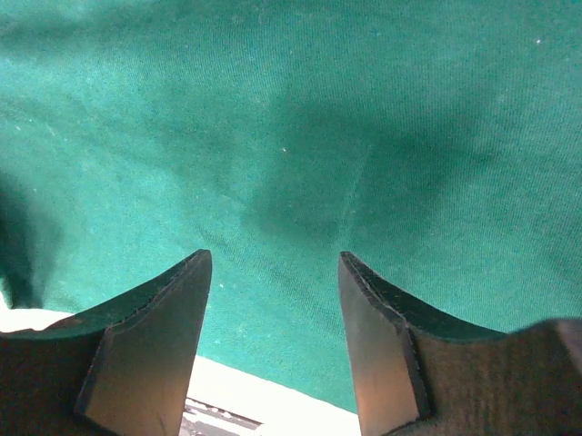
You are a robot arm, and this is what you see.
Prompt: How much does the wrist need to advance for the fingertips to be even with the cloth at [300, 118]? Roughly is fine.
Response: 4 centimetres.

Prompt: gripper has to go left to reach the cloth at [300, 118]? Return a boolean.
Response: False

